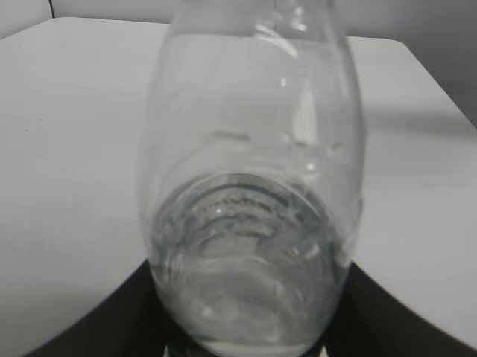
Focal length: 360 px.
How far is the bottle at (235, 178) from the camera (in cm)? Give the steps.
Real span: about 16.1 cm
Endpoints: (139, 178), (361, 178)
Span in the image = 361 - 139 = 222 px
Distance = focal length * real span / span in the image = 360 * 16.1 / 222 = 26.1 cm
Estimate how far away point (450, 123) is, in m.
0.374
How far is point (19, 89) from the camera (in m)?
0.325
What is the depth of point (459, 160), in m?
0.317
